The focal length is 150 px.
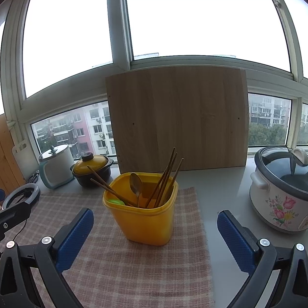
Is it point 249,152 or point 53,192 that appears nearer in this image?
point 53,192

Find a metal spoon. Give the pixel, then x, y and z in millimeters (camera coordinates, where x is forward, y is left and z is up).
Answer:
(136, 185), at (337, 41, -72)

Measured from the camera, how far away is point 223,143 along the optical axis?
1.820 feet

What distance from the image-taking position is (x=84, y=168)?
53.1 cm

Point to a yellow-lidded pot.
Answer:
(91,170)

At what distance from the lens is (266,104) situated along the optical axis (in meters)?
0.584

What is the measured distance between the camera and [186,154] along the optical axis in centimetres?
58.3

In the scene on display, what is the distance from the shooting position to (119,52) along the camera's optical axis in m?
0.491

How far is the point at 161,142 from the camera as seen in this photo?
0.577m

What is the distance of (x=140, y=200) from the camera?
0.378 metres

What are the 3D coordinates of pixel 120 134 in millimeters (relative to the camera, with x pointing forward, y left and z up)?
(581, 133, 79)

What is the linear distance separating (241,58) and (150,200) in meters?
0.729

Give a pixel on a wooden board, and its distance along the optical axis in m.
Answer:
(177,118), 0.543 m

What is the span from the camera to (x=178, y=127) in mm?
554

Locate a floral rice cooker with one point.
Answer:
[289,191]

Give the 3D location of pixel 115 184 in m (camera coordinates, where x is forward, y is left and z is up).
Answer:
(0.332, 0.090, -0.070)

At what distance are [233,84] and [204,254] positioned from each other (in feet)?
1.884

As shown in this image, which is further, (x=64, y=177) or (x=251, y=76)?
(x=64, y=177)

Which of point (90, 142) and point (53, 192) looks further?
point (90, 142)

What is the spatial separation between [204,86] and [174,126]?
0.195m

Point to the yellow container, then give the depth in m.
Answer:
(146,215), 0.238 m

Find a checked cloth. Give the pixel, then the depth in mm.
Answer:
(128, 264), 266 mm

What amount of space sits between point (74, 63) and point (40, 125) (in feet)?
1.437
